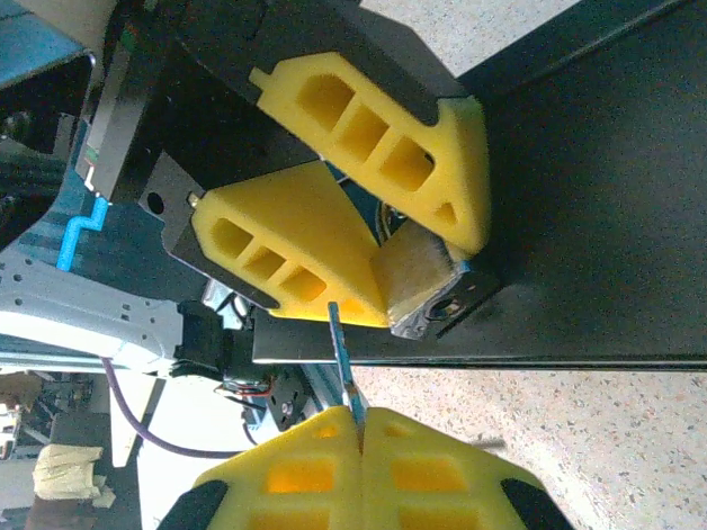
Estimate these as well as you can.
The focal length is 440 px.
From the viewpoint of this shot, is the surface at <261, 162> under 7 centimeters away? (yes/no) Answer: No.
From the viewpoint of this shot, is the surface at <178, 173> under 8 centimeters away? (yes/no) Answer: No.
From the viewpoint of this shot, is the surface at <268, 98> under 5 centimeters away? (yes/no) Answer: No.
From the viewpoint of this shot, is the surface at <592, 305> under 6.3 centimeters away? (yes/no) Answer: No.
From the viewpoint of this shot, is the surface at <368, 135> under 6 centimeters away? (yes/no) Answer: No.
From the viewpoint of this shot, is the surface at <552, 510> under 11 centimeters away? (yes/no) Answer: Yes.
